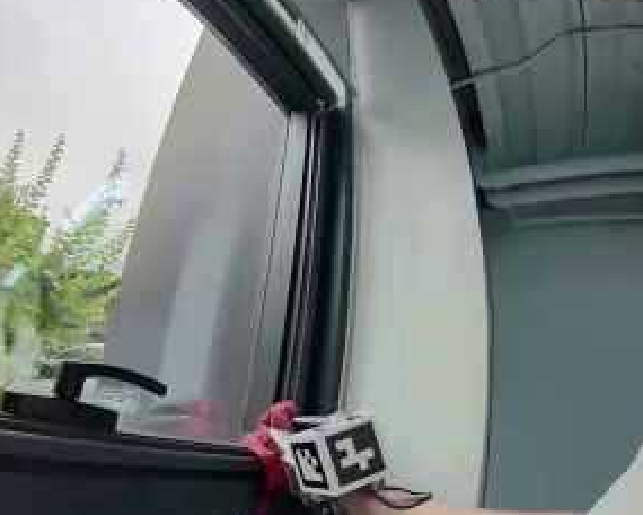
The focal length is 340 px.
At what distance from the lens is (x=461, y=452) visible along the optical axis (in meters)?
0.42

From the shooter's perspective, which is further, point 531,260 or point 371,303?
point 531,260

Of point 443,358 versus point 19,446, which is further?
point 443,358

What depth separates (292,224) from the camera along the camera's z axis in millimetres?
658

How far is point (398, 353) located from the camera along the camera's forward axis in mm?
534

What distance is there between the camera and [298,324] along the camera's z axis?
558 mm

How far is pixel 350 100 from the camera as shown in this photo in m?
0.85

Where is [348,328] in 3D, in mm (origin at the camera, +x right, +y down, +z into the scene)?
(48, 119, 584)

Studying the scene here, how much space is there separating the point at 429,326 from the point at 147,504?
466 millimetres

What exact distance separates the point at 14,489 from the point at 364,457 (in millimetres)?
308

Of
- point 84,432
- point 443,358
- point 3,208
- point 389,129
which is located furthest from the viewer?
point 389,129

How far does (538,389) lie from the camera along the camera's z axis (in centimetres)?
160.4

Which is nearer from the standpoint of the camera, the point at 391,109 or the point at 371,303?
the point at 371,303

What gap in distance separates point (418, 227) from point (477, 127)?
1607 millimetres

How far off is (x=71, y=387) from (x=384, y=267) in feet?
1.71

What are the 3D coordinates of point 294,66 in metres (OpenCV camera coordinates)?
(-0.040, -0.400, 0.720)

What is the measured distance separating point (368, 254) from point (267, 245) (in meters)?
0.19

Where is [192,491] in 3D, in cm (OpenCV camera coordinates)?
(-13.2, 25.1, 29.0)

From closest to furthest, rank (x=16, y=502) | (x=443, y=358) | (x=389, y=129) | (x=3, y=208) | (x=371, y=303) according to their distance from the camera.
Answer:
(x=16, y=502) < (x=3, y=208) < (x=443, y=358) < (x=371, y=303) < (x=389, y=129)

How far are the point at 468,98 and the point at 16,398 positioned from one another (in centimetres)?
208.2

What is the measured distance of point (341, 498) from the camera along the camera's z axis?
0.32m

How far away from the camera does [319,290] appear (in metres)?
0.61

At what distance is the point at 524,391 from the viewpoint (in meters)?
1.62
